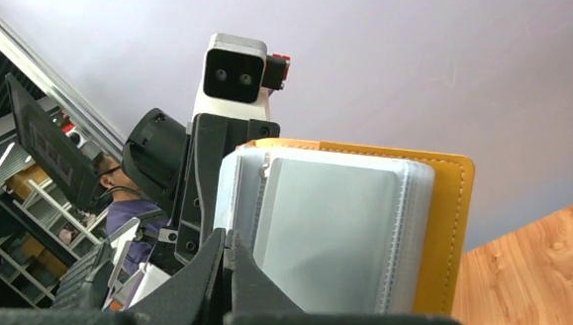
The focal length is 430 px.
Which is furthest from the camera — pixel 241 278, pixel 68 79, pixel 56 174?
pixel 56 174

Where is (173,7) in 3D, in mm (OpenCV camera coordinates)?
(-175, -238, 652)

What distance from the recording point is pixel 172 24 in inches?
26.13

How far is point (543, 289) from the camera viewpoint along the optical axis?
0.539m

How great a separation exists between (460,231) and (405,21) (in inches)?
19.70

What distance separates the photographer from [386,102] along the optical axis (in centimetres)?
65.2

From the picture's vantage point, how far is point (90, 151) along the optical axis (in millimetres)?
766

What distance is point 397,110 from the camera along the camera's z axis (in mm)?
654

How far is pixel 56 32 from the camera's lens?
28.02 inches

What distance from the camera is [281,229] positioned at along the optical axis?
16.5 cm

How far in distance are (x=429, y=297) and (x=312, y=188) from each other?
0.057 meters

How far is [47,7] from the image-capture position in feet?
2.276

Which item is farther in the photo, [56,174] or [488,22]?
[56,174]

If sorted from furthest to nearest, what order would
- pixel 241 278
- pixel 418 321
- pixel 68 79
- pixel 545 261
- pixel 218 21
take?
pixel 68 79
pixel 218 21
pixel 545 261
pixel 241 278
pixel 418 321

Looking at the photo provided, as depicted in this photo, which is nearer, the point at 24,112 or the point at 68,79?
the point at 24,112

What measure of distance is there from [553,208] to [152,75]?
650mm

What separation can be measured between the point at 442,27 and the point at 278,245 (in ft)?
1.697

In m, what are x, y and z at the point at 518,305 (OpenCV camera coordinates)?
(0.286, 0.178, 0.546)

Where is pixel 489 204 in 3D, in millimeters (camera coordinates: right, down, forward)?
(312, 66, 688)

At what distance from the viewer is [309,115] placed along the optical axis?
0.687m

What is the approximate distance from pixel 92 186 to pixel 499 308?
62.5 cm

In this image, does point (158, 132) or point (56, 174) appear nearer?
point (158, 132)

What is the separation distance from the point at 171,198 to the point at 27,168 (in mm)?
4412
